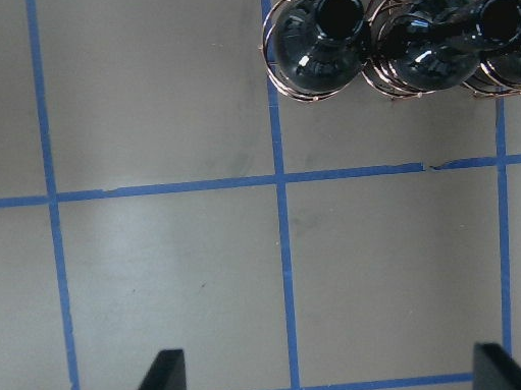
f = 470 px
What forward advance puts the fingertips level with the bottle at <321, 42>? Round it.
approx. 10 cm
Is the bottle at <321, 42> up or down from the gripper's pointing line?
up
